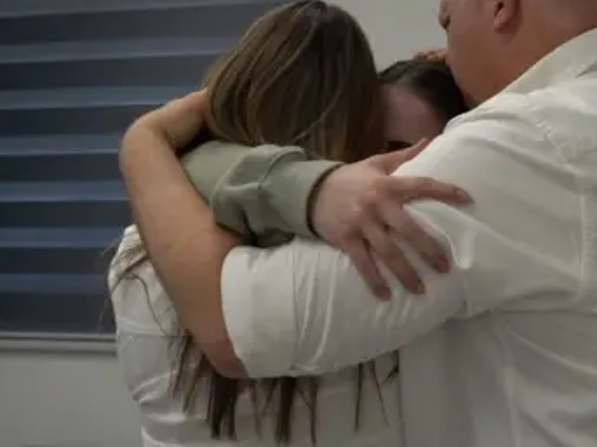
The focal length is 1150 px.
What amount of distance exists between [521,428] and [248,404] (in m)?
0.29

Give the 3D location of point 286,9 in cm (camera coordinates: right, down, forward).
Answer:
(-1, -25, 133)

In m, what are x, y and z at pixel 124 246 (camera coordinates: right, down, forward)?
(-0.21, 0.03, 1.39)

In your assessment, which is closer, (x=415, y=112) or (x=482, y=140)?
(x=482, y=140)

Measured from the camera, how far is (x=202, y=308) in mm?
1139

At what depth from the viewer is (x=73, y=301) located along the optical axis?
3.32 meters

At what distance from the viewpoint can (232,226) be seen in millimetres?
1168

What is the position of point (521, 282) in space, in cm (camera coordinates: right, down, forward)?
(20, 5, 104)

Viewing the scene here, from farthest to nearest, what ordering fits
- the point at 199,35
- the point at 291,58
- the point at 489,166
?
the point at 199,35
the point at 291,58
the point at 489,166

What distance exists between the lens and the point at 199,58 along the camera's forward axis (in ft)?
10.2

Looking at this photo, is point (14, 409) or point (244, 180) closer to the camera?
point (244, 180)

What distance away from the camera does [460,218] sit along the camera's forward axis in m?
1.03

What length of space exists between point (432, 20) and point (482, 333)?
178 cm

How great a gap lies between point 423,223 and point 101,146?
233cm

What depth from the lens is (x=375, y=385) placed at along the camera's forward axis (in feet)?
3.98

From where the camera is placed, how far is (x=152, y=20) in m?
3.16

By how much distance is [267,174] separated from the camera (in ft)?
3.70

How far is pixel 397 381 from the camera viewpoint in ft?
3.97

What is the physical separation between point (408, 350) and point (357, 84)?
0.32 m

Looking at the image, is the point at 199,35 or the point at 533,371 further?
the point at 199,35

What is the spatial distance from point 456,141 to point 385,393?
0.30 meters

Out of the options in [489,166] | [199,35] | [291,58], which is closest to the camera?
[489,166]

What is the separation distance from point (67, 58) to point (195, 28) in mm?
417
